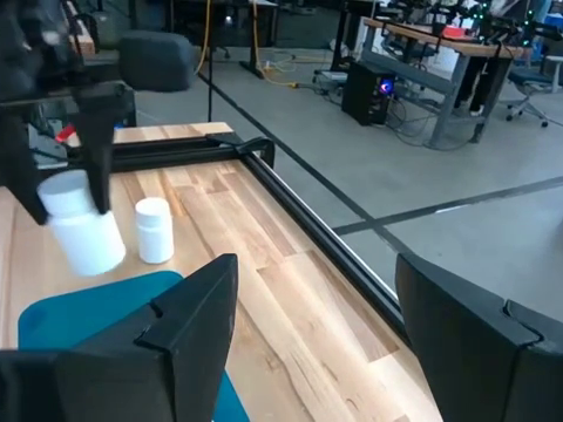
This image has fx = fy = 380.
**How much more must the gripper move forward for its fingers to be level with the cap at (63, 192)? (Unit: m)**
The approach-axis offset between the TCP and the cap at (63, 192) is 0.136 meters.

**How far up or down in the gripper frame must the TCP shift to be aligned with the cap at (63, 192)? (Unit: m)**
The TCP, moving up or down in the gripper's frame to center on the cap at (63, 192), needs to go 0.020 meters down.

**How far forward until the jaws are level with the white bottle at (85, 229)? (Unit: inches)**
The along-axis distance from the fingertips to the white bottle at (85, 229) works out to 5.6 inches.

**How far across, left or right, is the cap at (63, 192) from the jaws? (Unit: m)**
I need to move sideways to line up with the cap at (63, 192), and the move is 0.157 meters to the left.

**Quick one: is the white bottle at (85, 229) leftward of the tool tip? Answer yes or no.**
yes

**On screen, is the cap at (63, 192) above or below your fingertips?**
The cap at (63, 192) appears above the fingertips in the image.

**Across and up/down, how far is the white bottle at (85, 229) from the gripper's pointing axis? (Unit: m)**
To center the white bottle at (85, 229) on the tool axis, the gripper moves 0.151 meters to the left and 0.048 meters down.

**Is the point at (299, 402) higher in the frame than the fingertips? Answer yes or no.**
No.

